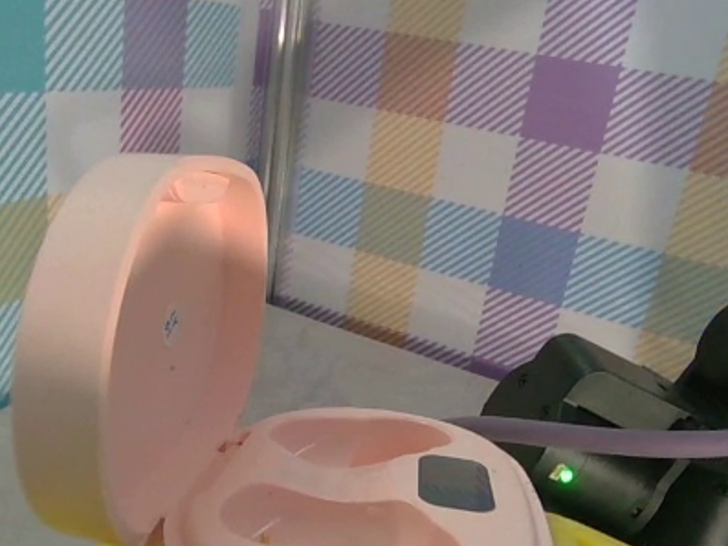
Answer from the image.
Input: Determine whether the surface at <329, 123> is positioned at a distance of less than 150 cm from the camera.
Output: yes
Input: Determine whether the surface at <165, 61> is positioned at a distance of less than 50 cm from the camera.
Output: no
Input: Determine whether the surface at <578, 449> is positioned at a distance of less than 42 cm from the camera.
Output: yes
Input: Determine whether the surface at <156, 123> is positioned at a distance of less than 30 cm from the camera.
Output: no
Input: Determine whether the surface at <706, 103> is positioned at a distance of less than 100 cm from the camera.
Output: yes
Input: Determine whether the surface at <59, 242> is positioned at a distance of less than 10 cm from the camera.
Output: yes
